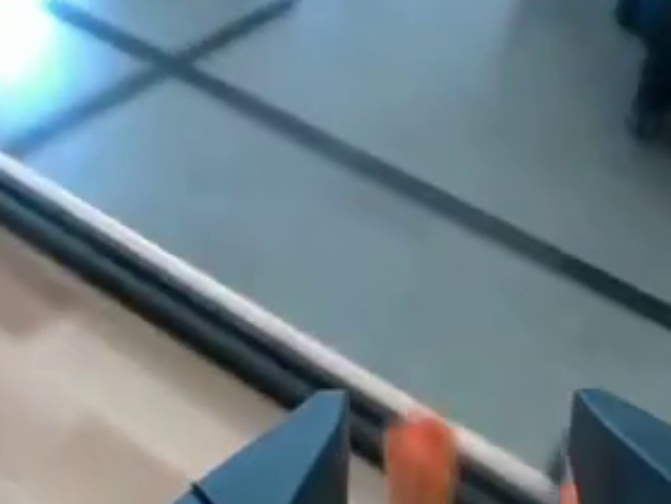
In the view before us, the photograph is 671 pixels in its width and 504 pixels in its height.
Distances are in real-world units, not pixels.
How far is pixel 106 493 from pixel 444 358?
116.9cm

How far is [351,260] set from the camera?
5.304ft

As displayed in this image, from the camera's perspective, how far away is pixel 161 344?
1.258 feet

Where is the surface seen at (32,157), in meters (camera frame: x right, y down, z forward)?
(-0.654, -0.204, 1.770)

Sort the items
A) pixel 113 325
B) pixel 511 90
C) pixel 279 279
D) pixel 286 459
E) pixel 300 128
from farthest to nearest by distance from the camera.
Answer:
pixel 511 90 > pixel 300 128 > pixel 279 279 > pixel 113 325 > pixel 286 459

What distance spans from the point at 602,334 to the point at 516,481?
1.284 m

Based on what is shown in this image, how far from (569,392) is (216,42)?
135.0 cm

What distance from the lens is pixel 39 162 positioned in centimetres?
176.0

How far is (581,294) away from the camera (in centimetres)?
159.7

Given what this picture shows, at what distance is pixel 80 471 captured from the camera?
33.2 centimetres

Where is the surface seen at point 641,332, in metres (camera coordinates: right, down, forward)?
(0.622, 0.163, 1.531)

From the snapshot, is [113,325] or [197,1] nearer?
[113,325]

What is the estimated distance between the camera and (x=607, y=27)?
2.431 metres

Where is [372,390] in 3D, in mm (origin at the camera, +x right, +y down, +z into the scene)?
(18, 63, 353)

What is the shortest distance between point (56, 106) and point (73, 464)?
171.5cm

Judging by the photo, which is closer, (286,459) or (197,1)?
(286,459)

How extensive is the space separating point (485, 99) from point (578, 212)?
46.5 cm

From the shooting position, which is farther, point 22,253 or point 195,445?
point 22,253

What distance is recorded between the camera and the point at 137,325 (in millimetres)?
391

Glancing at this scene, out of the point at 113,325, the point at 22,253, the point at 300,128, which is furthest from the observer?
the point at 300,128

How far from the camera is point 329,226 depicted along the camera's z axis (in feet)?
5.522

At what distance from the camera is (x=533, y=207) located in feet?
5.846

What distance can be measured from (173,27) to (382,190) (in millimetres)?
834
